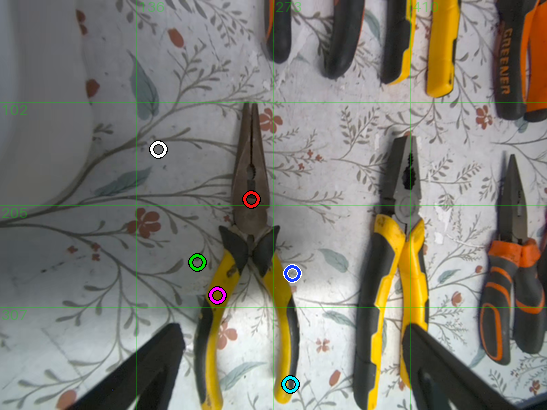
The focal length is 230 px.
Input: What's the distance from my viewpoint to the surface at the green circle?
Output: Approximately 0.136 meters.
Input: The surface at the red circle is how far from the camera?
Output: About 0.123 meters from the camera.
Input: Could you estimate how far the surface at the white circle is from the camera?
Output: Estimated at 0.129 meters.
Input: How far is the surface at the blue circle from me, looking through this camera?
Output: It's about 0.149 meters away.
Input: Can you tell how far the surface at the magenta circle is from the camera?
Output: It's 0.121 meters away.
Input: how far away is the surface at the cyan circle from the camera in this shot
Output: The camera is 0.131 meters from the surface at the cyan circle.
